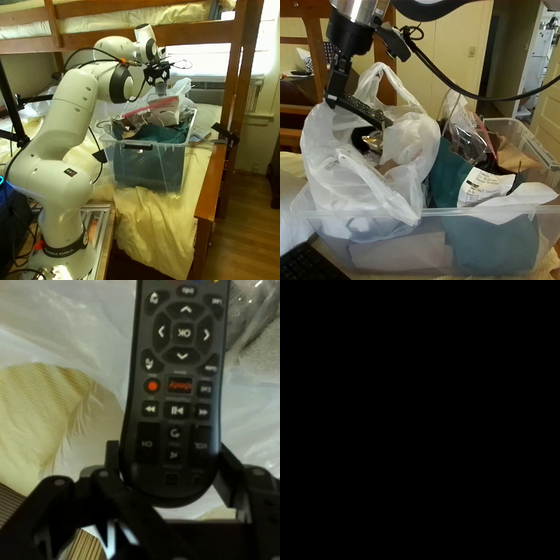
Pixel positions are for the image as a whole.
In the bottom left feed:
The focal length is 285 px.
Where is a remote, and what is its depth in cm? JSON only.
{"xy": [177, 396], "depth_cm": 13.6}
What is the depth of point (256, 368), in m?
0.265
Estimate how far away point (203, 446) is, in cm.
13.7
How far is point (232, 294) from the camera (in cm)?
23.4
